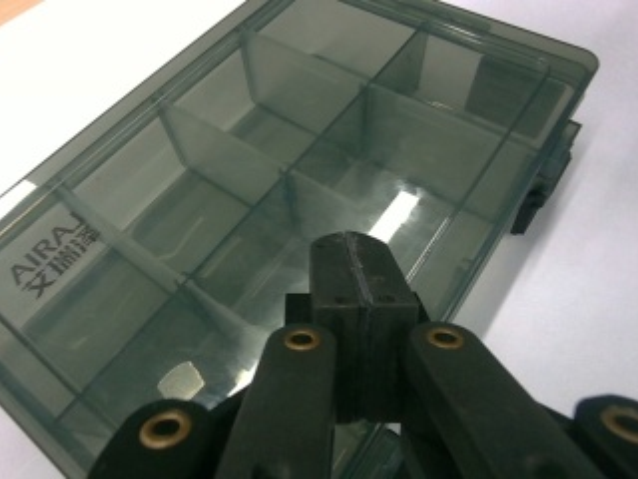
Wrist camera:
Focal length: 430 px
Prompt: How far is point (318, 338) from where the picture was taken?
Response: That's 7.2 cm.

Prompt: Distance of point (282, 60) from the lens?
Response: Close to 17.9 cm.

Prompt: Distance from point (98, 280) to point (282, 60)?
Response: 11.6 cm or so.

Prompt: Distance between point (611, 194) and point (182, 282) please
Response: Approximately 17.2 cm.

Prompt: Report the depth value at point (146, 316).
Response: Estimated at 16.1 cm.

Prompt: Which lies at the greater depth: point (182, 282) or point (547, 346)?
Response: Point (547, 346) is deeper.

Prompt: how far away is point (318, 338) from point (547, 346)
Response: It's about 11.2 cm.

